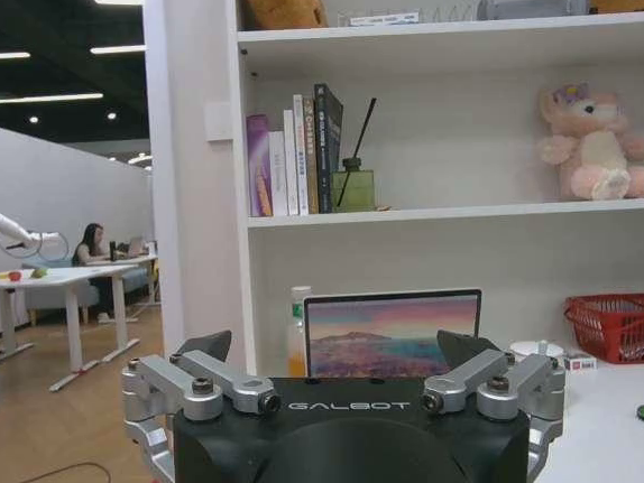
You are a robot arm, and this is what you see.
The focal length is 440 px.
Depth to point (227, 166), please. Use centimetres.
The camera sees point (227, 166) at a depth of 105.2 centimetres.
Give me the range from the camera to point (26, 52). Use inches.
Measured from the camera, point (26, 52) is 199.6 inches away.
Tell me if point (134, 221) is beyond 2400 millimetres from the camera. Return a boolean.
True
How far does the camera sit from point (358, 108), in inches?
The camera is separated from point (358, 108) by 40.9 inches.
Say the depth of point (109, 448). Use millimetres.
In camera coordinates, point (109, 448) has a depth of 2093 millimetres.
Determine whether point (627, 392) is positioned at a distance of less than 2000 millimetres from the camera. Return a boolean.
True
